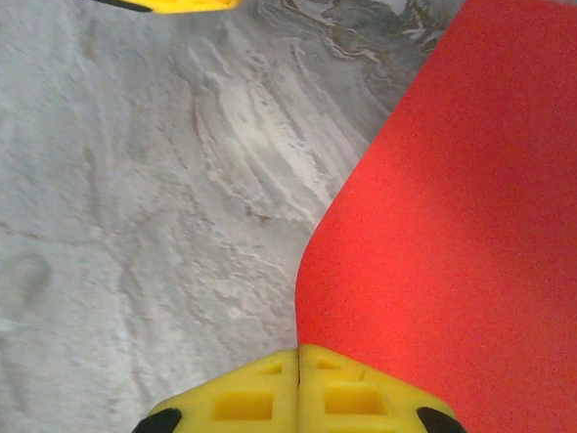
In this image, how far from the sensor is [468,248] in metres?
0.125

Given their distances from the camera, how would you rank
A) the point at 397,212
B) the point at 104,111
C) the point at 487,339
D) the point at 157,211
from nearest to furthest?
1. the point at 487,339
2. the point at 397,212
3. the point at 157,211
4. the point at 104,111

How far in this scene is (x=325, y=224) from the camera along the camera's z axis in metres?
0.149

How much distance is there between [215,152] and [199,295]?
0.065m

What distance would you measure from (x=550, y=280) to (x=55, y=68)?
0.262m

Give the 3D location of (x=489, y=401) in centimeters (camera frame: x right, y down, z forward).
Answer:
(5.8, 5.4, 10.8)

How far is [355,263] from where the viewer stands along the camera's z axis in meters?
0.135

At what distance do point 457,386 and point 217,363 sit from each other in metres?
0.081

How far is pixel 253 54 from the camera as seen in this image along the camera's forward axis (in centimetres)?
19.2

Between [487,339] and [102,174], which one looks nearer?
[487,339]

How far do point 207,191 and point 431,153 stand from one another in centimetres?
9.3

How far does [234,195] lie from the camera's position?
16.4 centimetres

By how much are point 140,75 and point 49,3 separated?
10.6 centimetres

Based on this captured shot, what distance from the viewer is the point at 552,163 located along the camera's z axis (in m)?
0.128

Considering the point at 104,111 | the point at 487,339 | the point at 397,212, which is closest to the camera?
the point at 487,339

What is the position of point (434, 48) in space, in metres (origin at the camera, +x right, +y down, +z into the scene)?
(0.063, -0.072, 0.163)

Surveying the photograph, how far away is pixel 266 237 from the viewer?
15.3 centimetres

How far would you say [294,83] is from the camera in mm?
179

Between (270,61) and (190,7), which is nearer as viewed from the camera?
(190,7)

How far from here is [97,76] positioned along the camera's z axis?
0.692 ft

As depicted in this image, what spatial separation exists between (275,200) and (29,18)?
0.217 metres

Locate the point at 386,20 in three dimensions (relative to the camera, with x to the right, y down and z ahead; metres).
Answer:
(0.047, -0.094, 0.181)

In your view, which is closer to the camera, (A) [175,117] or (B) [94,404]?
(B) [94,404]
